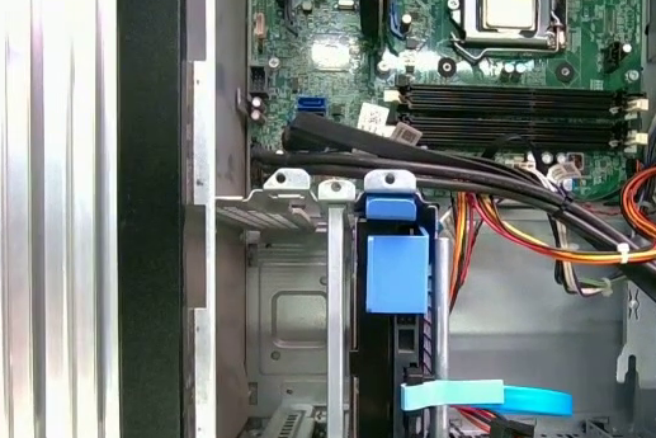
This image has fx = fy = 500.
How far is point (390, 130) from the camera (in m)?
0.288
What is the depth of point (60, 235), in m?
0.313
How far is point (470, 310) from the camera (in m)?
0.328
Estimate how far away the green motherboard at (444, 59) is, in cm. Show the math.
Actual span ≈ 24.4 cm
Edges: (250, 59), (640, 59)
Span in the image = 640 − 250 = 390 px
Distance = focal length × actual span / span in the image = 500 × 24.4 / 390 = 31.3 cm
